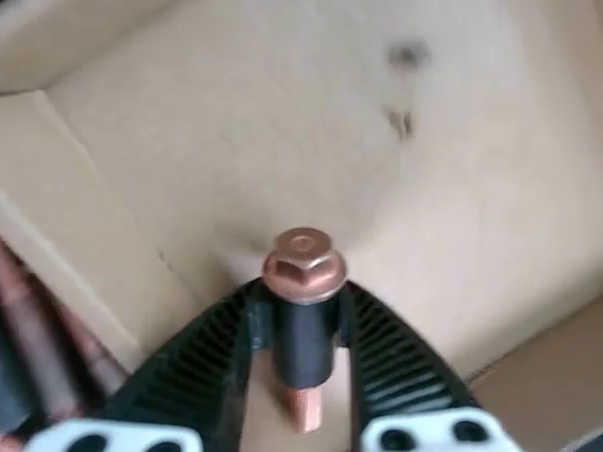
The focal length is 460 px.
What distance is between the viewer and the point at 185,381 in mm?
88

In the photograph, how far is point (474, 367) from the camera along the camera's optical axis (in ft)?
0.582

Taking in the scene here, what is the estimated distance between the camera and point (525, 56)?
0.148 metres

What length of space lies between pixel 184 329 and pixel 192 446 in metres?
0.033

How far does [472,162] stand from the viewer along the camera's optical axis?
15.5 cm

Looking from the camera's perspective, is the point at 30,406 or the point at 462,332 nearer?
the point at 30,406

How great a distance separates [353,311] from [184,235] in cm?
6.2

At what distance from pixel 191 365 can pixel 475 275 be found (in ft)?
0.371

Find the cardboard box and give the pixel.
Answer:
(460,134)

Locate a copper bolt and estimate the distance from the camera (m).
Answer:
(301, 264), 0.110 m

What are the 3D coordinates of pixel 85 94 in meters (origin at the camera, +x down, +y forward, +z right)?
(-0.037, 0.129, -0.061)

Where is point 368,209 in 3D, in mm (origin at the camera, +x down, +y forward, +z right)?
(-5, 153, 23)

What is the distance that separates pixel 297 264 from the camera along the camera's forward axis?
110 millimetres

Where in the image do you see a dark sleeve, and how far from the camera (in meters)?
(305,336), 0.120 meters

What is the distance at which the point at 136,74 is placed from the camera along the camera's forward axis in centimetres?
13.0

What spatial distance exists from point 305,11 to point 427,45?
3.9 cm

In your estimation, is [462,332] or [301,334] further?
[462,332]

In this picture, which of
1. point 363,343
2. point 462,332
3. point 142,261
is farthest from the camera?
point 462,332

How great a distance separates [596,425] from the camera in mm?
142

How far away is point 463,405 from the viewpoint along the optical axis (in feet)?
0.276
